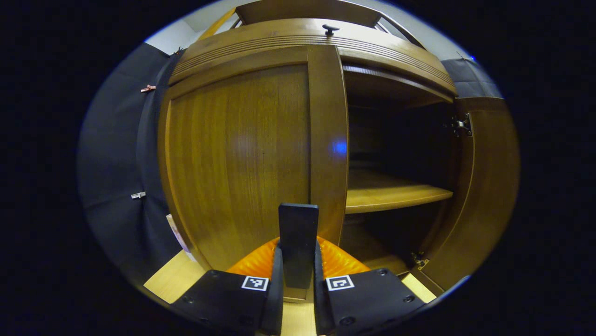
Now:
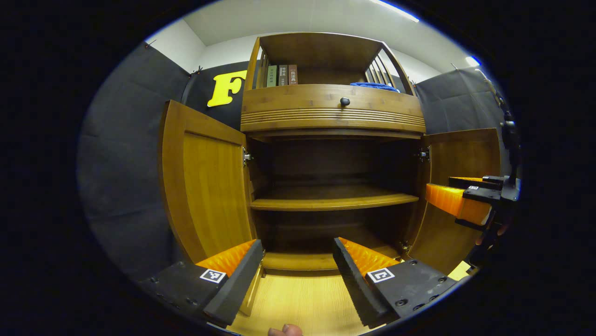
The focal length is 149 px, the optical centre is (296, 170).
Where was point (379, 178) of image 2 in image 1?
[386, 163]
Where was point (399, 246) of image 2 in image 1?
[410, 258]
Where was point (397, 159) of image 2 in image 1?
[416, 135]
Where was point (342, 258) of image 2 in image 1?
on the gripper
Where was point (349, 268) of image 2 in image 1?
on the gripper
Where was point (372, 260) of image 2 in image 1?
on the gripper
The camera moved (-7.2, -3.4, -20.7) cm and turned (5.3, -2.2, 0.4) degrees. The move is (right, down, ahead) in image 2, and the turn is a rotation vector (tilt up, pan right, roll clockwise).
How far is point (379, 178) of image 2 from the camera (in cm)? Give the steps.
Match in image 1: (386, 163)
Lens distortion: too large to triangulate
Estimated depth ≈ 66.9 cm
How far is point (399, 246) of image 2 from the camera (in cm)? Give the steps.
Match in image 1: (410, 258)
Lens distortion: too large to triangulate
Estimated depth ≈ 42.6 cm
